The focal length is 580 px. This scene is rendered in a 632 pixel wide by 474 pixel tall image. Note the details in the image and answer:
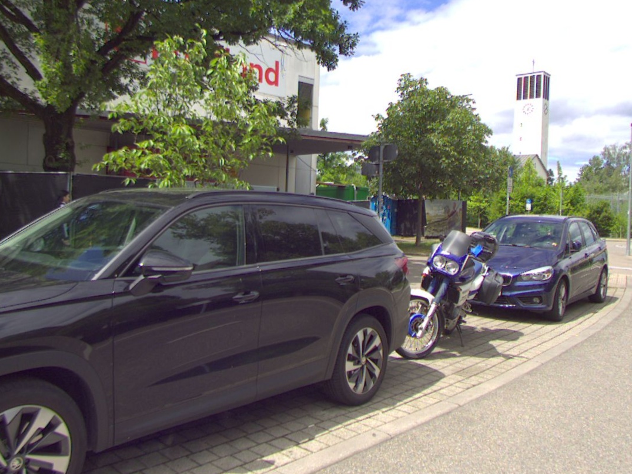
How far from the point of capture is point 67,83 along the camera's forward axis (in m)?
10.5

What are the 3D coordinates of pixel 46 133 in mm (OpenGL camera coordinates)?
(-7939, 2942, -16651)

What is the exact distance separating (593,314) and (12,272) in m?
8.97

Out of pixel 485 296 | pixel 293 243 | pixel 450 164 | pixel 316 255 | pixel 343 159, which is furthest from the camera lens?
pixel 343 159

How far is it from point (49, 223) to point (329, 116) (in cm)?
3800

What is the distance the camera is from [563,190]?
184 feet

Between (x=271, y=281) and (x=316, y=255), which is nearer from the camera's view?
(x=271, y=281)

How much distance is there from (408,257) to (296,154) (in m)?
27.3

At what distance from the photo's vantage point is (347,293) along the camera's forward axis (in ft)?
14.5

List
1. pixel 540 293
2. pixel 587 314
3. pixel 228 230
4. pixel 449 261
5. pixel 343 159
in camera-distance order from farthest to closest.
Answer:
pixel 343 159, pixel 587 314, pixel 540 293, pixel 449 261, pixel 228 230

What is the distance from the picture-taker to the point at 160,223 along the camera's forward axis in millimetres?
3359

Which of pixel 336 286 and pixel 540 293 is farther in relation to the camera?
pixel 540 293

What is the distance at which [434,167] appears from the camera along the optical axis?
2285 cm

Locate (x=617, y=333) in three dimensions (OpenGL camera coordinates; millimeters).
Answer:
(4010, -1234, -8095)

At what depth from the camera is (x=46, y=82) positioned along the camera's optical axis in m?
9.83

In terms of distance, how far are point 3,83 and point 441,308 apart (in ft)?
49.3

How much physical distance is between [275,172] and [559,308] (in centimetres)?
2351

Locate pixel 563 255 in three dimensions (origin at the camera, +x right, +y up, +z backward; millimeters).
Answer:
(3739, -267, -9122)

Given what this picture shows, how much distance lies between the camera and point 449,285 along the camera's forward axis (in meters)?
6.38

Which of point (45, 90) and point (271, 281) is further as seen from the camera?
point (45, 90)

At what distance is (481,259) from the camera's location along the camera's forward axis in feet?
24.8

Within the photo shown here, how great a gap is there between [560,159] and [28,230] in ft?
191

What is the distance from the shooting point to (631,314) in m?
9.72
